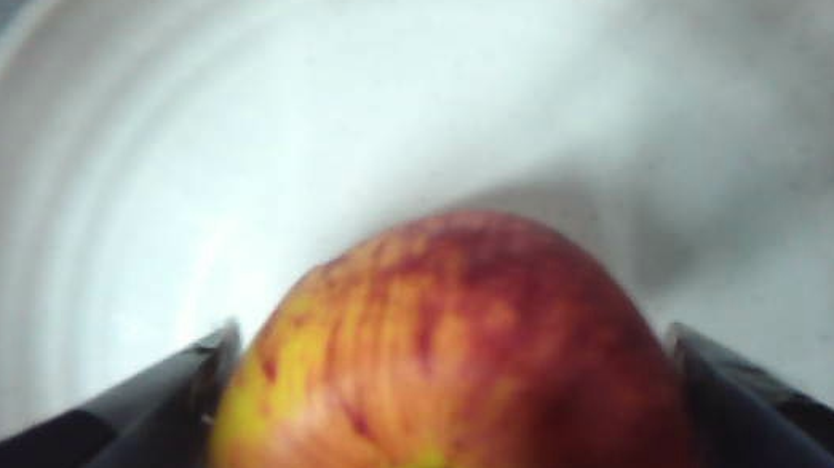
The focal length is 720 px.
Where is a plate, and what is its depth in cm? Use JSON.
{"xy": [173, 66], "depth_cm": 13.6}
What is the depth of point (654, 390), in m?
0.088
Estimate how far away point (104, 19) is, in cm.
13.0
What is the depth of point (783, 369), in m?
0.141
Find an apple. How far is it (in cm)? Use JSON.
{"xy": [460, 401], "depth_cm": 8.0}
